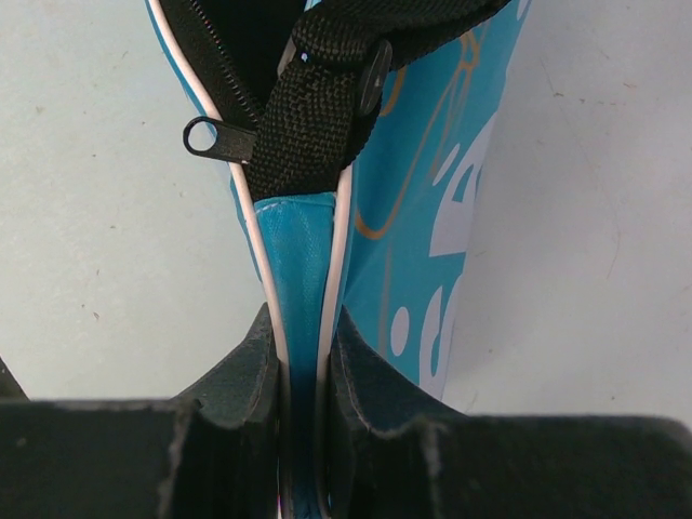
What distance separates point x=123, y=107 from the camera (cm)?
25.7 centimetres
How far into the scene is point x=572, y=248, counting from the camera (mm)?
350 millimetres
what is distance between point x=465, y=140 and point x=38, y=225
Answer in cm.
23.1 centimetres
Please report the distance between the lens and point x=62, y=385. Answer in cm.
25.6 centimetres
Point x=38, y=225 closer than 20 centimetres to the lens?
no
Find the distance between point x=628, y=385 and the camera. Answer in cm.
37.3 centimetres
